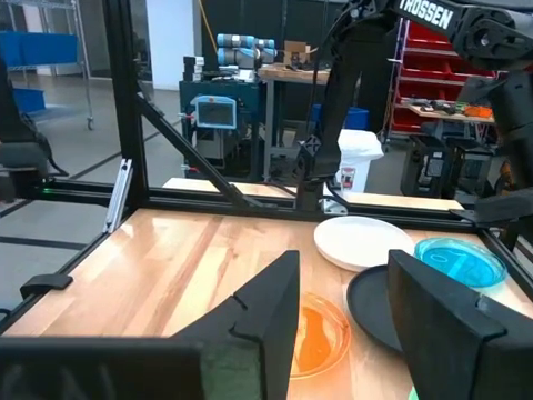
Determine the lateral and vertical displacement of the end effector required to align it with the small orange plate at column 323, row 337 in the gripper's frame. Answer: right: 1.0 centimeters, then down: 26.8 centimeters
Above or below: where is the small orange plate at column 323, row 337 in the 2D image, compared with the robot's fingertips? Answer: below
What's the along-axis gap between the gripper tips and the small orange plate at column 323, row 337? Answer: 27.5 centimeters
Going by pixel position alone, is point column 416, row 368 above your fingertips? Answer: no
